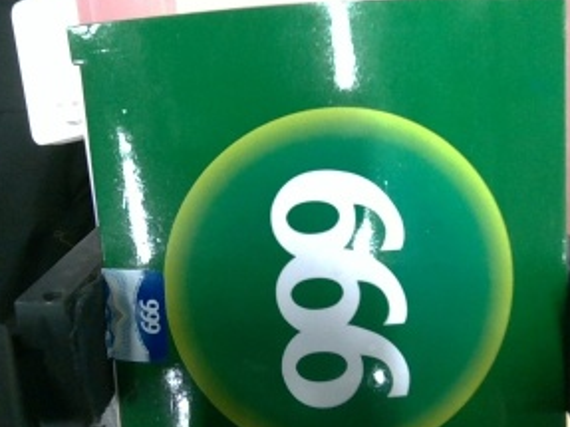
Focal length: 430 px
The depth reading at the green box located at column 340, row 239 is 68 mm.
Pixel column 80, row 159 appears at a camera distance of 284 mm.
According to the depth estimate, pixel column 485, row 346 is 71 mm from the camera.
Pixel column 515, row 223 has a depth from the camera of 69 mm.
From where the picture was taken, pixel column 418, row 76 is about 64 mm away.
